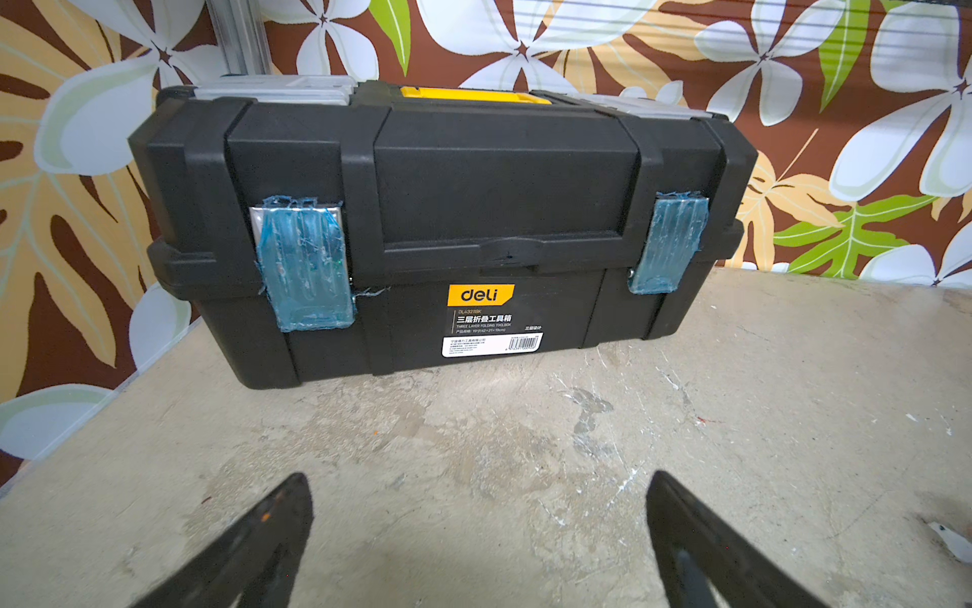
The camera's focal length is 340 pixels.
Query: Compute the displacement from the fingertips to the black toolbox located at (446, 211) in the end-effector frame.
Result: 2.2cm left, then 3.8cm up, then 14.7cm forward
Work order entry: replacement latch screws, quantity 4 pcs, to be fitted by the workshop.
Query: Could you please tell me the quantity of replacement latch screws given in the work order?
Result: 4 pcs
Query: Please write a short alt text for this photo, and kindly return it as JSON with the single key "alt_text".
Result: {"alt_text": "A black Deli case with two blue-covered latches stands in front of a floral patterned backdrop, seen between two dark gripper fingers."}
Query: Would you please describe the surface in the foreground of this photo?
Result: It is a worn, beige-grey surface that looks like concrete, with stains and scuff marks.
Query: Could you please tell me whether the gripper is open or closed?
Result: The gripper is open, with its two dark fingers set well apart.
